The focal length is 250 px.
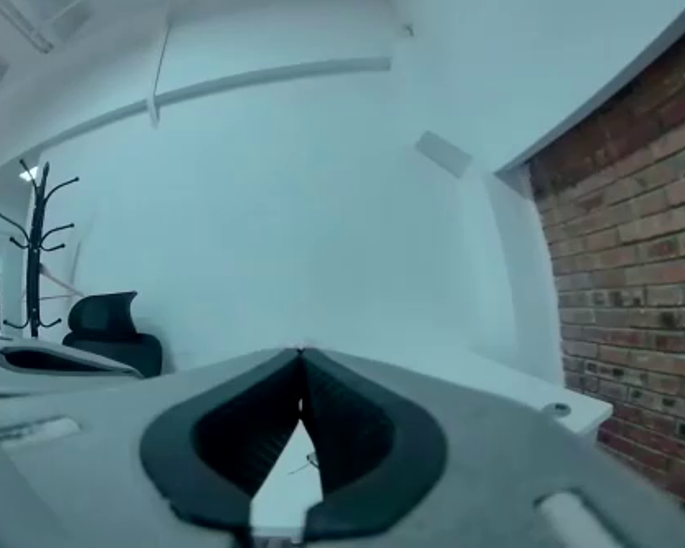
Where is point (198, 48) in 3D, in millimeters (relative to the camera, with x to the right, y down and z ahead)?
(-807, -1286, 915)

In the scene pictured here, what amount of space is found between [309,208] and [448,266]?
0.616m

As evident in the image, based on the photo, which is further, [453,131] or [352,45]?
[352,45]

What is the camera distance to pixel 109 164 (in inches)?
36.05

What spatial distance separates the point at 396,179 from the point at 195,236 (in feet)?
2.989

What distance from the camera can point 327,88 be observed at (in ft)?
3.385

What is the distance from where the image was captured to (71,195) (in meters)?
0.883

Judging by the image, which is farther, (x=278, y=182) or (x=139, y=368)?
(x=278, y=182)

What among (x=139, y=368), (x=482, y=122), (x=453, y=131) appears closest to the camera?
(x=139, y=368)

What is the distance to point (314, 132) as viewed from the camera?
1010mm

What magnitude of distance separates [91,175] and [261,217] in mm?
1104

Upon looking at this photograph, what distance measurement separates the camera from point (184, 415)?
56 mm

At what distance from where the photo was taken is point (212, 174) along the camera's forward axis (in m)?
0.962

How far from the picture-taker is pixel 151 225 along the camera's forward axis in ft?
3.031

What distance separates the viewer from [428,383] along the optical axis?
8.7 cm

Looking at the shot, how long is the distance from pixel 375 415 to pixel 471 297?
1075 millimetres

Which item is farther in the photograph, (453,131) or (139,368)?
(453,131)

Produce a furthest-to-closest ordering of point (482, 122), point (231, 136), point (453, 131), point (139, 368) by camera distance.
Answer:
point (231, 136)
point (453, 131)
point (482, 122)
point (139, 368)

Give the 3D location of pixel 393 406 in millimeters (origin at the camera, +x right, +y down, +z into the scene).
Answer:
(16, 39, 73)

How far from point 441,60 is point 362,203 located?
0.806 metres

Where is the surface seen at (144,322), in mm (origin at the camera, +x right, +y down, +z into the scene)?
(-848, 253, 902)

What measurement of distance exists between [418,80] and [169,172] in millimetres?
1323

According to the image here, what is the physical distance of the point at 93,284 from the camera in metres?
0.883
